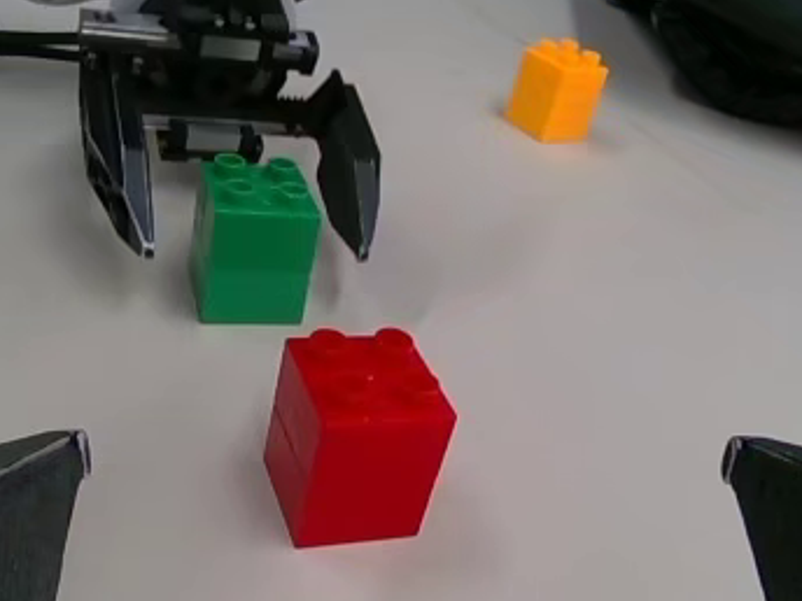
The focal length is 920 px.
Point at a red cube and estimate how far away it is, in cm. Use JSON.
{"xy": [360, 418], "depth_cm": 19.7}
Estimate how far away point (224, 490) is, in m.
0.222
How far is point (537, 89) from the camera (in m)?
0.461
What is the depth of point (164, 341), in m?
0.265
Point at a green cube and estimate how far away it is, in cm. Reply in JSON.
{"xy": [257, 220], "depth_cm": 26.1}
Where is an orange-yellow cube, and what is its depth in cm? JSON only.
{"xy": [558, 92], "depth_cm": 45.3}
